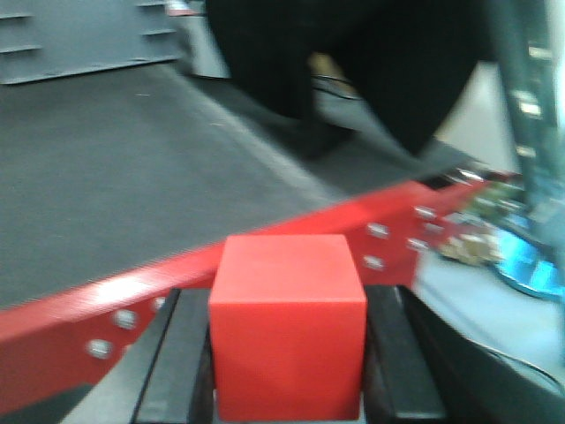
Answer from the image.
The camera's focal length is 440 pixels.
Estimate depth: the magnetic block at <288, 321>. Measure in centimetres. Return JSON. Answer: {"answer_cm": 9.5}
Give me the range from the camera to the point at <108, 117>. Measure in centimetres. Return JSON. Answer: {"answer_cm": 87.0}
How far away does the point at <176, 367> sit from the point where this was shot in centimetres? Return JSON. Answer: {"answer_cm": 8.6}
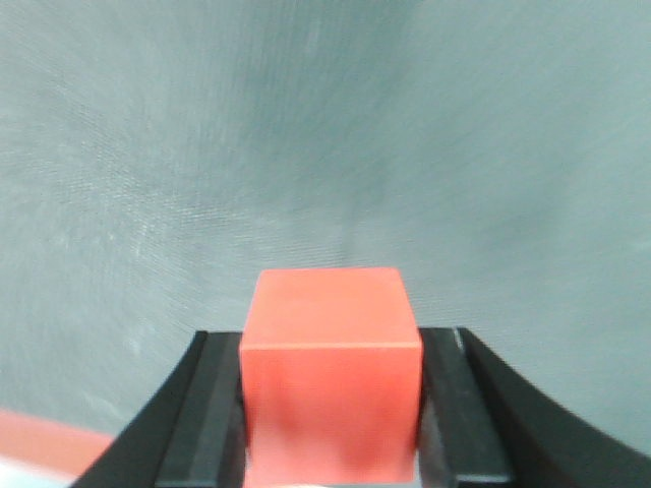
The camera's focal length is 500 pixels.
Estimate depth: the magnetic block at <333, 367>. Measure in centimetres. Return JSON. Answer: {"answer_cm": 9.3}
Give me the range from the camera to the point at <283, 229>. Measure in centimetres. Return JSON. Answer: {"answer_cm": 20.3}
How far away does the point at <125, 151> sit from the point where this was shot in centimetres? Return JSON. Answer: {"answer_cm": 20.1}
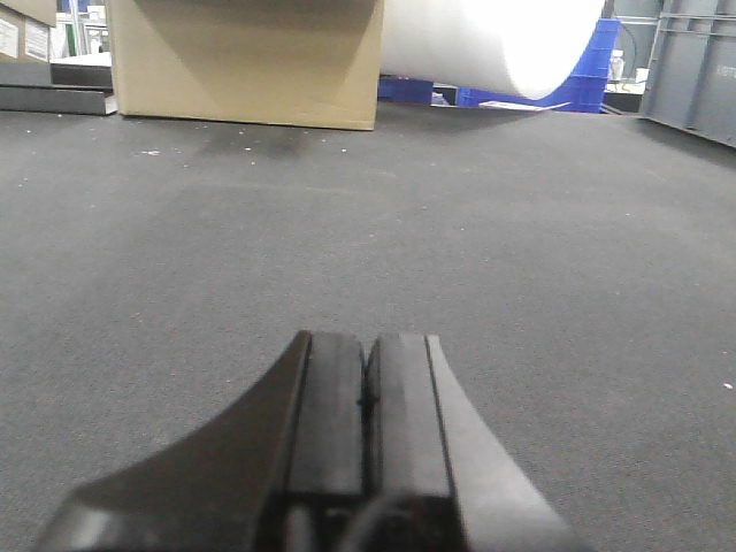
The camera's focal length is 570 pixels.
Estimate depth: the cardboard box at <248, 58>. Measure in centimetres. Return JSON. Answer: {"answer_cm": 93.9}
Give me the range from the camera to the point at <254, 211>. Measure in centimetres. Return JSON. Answer: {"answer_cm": 59.5}
How far away does the point at <128, 404> sit from the point where this was shot in centimetres? Return JSON. Answer: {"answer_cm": 30.4}
